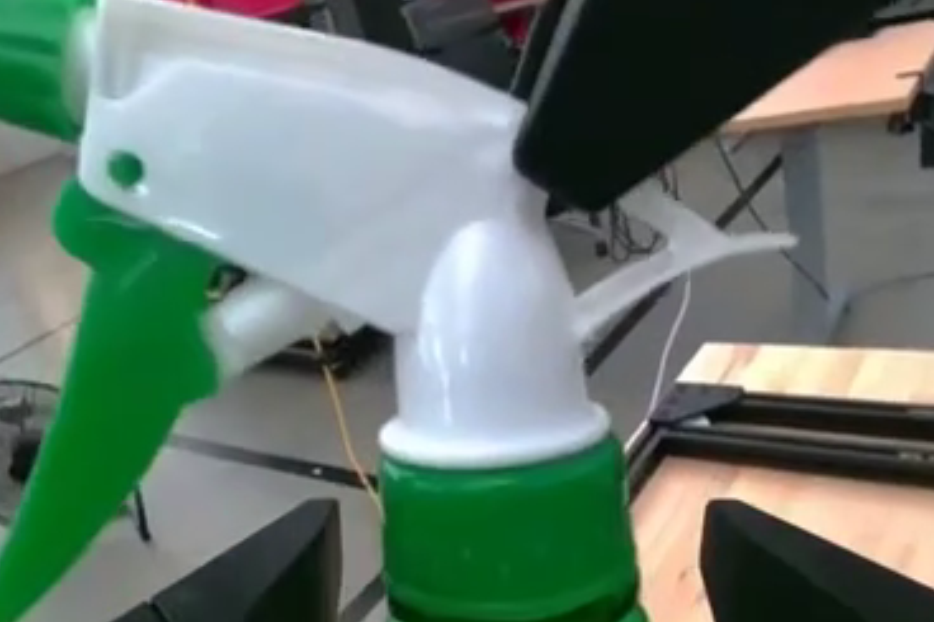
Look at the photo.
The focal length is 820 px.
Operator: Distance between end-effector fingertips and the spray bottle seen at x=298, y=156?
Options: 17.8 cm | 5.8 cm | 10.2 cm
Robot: 5.8 cm
